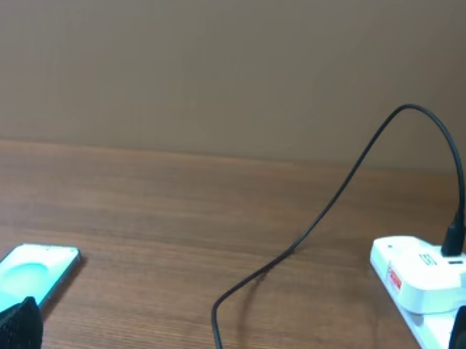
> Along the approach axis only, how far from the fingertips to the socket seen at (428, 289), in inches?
6.8 inches
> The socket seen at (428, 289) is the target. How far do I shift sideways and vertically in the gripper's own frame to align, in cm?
Right: 13.1 centimetres, down: 13.6 centimetres
